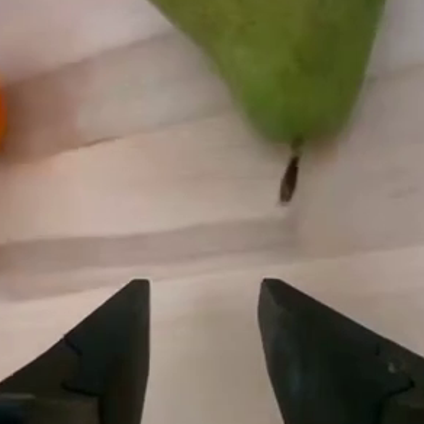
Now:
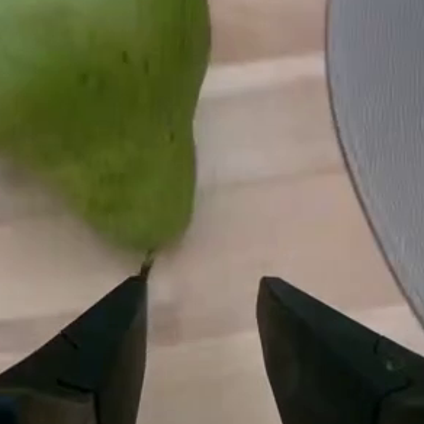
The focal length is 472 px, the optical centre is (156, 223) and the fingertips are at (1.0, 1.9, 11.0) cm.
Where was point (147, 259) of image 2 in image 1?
[293, 162]
